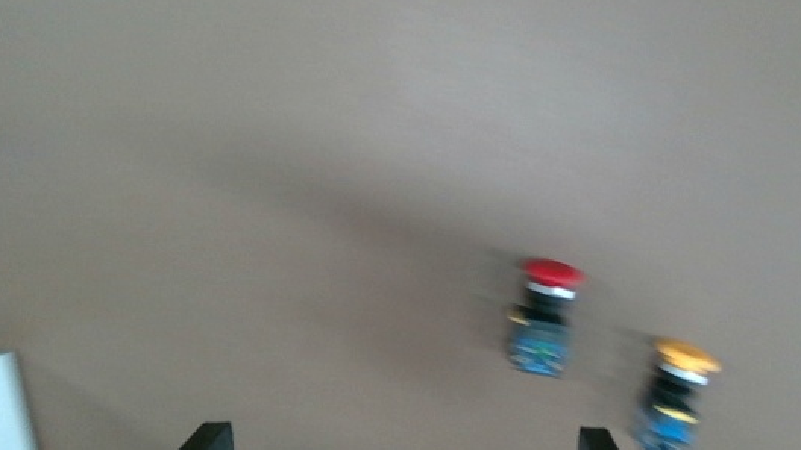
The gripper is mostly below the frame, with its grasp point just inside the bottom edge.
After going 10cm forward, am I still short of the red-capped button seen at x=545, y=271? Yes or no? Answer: Yes
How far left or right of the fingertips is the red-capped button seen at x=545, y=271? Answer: 3.2in to the right
